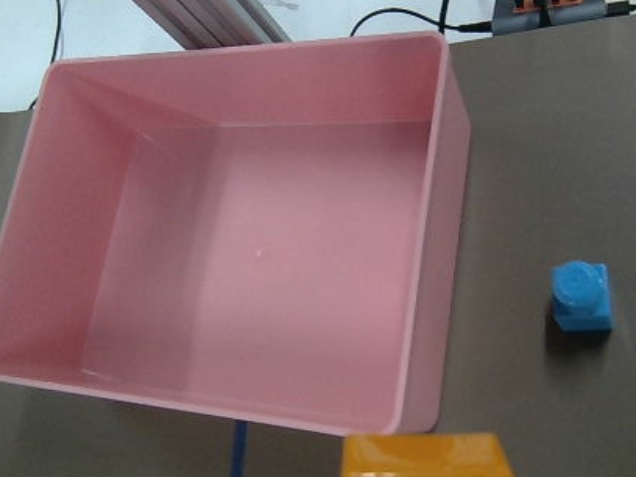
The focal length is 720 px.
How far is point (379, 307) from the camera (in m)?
0.503
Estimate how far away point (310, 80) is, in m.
0.508
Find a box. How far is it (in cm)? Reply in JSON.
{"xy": [424, 265], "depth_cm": 40.9}
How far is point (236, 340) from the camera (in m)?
0.539
